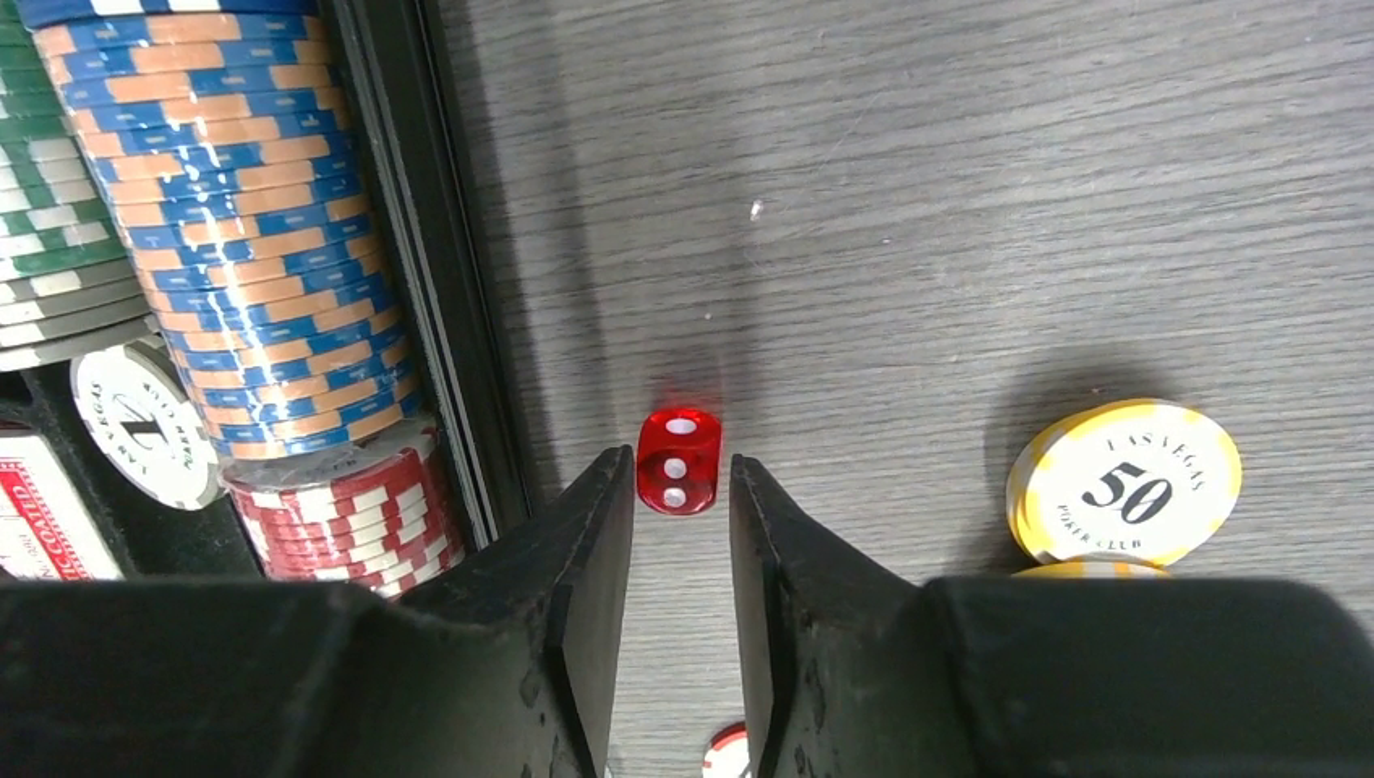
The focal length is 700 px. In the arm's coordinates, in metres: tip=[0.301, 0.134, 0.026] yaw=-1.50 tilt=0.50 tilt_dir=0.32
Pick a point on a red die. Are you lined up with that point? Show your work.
Red die: pixel (679, 433)
Spot straight below the gripper: (676, 470)
Offset right in the picture ≈ 0.002 m
Offset up in the picture ≈ 0.011 m
Picture right, in the arm's axes = (cos(yaw), sin(yaw)) = (cos(-1.50), sin(-1.50)) = (0.071, -0.997)
Picture up, in the arm's axes = (-sin(yaw), cos(yaw)) = (0.997, 0.071)
Move = offset right * picture right + offset up * picture up = 0.002 * (0.071, -0.997) + 0.011 * (0.997, 0.071) = (0.011, -0.001) m
Target = tip + move = (0.301, 0.134) + (0.011, -0.001) = (0.312, 0.133) m
Distance to move = sqrt(0.011^2 + (-0.001)^2) = 0.011 m
Lined up (within 0.02 m)? 0.011 < 0.02, so yes
